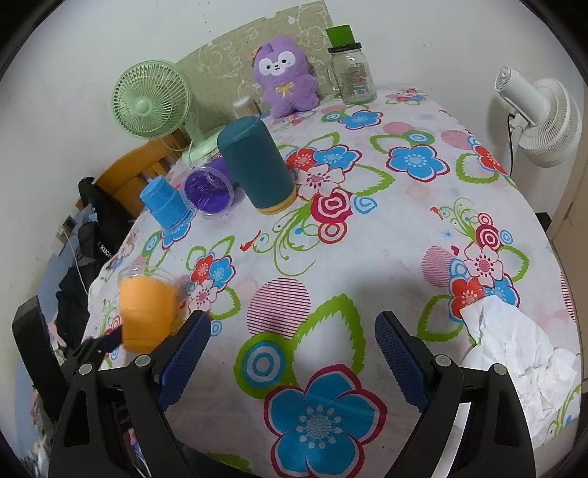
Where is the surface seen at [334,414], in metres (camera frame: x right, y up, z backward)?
(0.029, -0.110, -0.122)

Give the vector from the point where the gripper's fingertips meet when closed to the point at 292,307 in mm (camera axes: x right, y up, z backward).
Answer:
(-1, -10, -56)

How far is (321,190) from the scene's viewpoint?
26.1 cm

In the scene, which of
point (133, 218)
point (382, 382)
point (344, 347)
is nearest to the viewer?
point (382, 382)

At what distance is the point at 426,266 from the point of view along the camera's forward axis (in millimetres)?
161

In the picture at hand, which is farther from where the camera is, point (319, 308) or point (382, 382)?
point (319, 308)

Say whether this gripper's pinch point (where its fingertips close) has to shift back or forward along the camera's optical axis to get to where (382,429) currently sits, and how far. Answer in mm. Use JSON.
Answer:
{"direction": "back", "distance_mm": 25}

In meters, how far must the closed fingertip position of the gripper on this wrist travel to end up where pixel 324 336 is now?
0.048

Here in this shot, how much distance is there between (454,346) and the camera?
0.385 ft

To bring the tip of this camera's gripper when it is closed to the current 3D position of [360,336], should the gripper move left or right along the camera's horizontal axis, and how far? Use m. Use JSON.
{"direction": "right", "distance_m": 0.048}

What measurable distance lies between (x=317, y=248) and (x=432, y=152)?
8.11 inches

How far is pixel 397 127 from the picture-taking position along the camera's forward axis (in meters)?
0.296

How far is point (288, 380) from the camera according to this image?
0.149 m

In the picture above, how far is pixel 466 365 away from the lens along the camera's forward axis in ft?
0.338

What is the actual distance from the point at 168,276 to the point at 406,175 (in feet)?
1.071

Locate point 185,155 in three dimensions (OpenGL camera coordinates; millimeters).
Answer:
(-302, 273, -551)

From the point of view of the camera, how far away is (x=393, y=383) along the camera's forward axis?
0.398 ft

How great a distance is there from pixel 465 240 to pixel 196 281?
28.4cm

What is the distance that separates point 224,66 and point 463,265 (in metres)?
0.691

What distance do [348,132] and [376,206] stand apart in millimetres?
188

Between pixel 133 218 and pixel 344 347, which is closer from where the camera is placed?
pixel 344 347

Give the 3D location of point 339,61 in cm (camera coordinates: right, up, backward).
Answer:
(9.6, 38.8, -33.6)

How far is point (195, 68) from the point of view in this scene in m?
0.447

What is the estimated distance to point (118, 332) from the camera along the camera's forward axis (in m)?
0.185

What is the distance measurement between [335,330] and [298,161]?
0.254 m

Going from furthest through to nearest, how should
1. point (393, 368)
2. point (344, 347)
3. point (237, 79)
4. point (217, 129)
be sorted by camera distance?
1. point (217, 129)
2. point (237, 79)
3. point (344, 347)
4. point (393, 368)

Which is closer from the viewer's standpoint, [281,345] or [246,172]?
[281,345]
